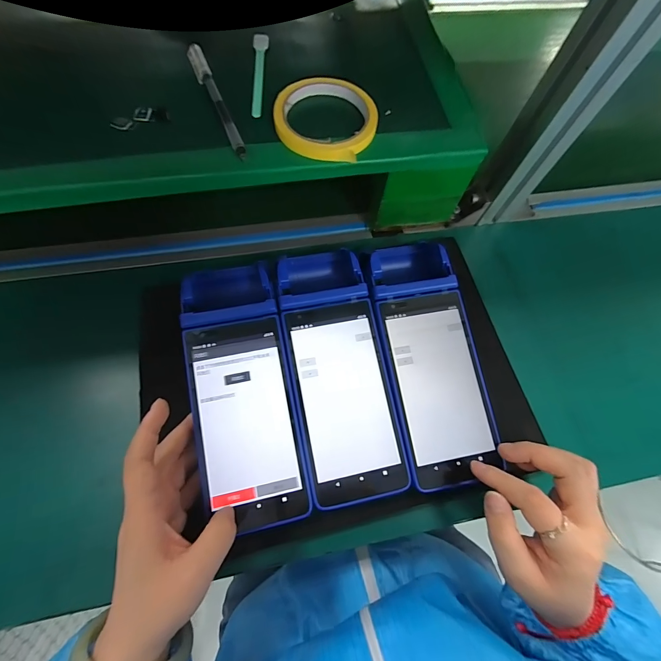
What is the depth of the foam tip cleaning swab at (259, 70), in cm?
31.2
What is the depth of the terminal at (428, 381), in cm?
30.4
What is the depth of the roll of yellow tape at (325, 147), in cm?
28.8
